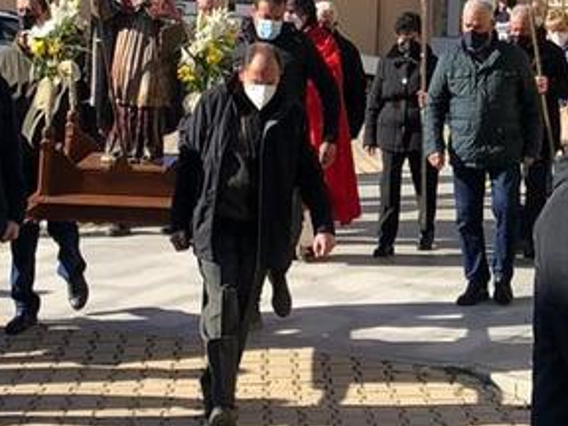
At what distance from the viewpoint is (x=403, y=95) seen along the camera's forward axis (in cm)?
1379

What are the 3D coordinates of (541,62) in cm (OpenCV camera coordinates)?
(191, -112, 1332)

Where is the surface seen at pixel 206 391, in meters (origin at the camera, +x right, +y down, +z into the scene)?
(-0.37, 0.86, 8.66)

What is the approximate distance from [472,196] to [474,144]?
330 mm

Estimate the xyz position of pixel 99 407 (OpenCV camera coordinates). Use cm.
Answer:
(-93, 98, 908)

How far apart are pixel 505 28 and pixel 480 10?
100 cm

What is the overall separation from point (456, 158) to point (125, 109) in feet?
7.49

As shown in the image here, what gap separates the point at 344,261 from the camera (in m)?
13.3

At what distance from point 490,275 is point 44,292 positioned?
118 inches

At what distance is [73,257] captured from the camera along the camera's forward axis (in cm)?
1143

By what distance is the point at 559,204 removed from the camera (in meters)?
3.59

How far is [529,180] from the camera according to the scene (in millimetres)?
12412

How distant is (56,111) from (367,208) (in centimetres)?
547

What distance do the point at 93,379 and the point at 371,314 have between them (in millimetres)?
2231

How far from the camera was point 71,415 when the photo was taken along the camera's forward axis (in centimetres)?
891

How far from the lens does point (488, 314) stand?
11056 millimetres

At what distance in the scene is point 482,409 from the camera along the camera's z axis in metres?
9.00

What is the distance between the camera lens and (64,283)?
41.0 feet
